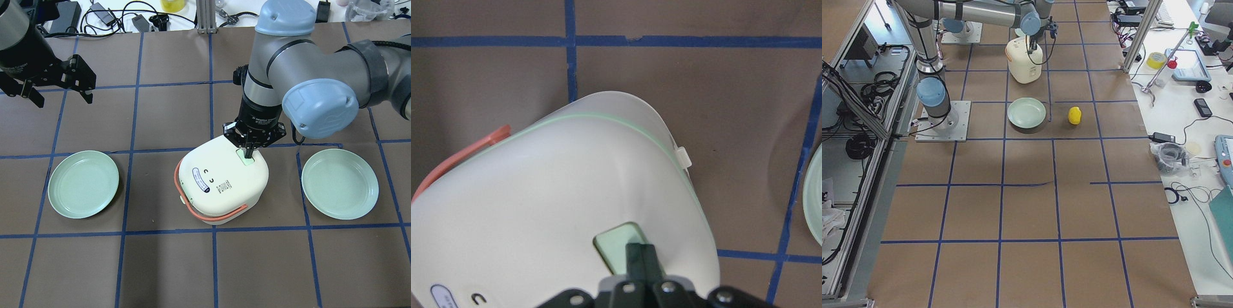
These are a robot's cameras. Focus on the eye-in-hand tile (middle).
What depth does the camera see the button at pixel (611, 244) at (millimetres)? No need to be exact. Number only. 151
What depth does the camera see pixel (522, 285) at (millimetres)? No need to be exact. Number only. 166
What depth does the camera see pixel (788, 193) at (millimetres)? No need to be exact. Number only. 323
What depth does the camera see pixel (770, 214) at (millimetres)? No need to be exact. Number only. 334
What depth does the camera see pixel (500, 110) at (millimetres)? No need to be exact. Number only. 332
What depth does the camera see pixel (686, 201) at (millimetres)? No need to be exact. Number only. 161
